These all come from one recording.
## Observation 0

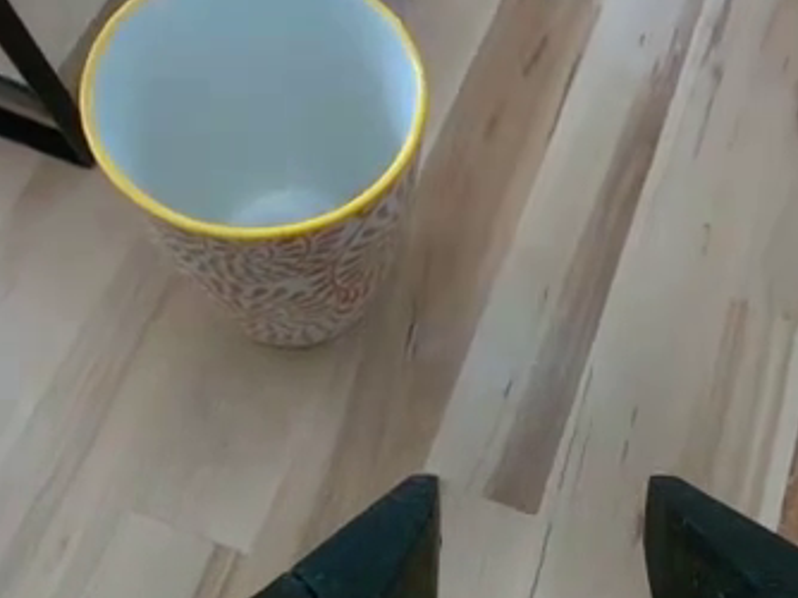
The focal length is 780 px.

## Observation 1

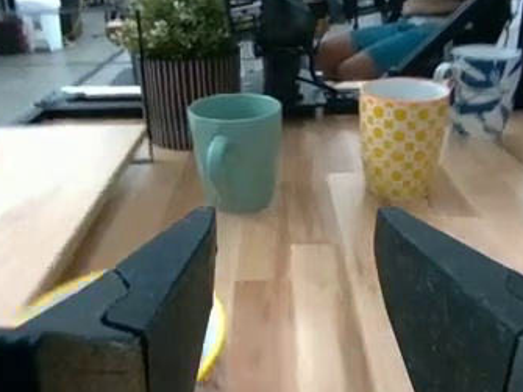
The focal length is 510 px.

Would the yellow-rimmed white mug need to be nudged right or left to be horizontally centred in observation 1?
left

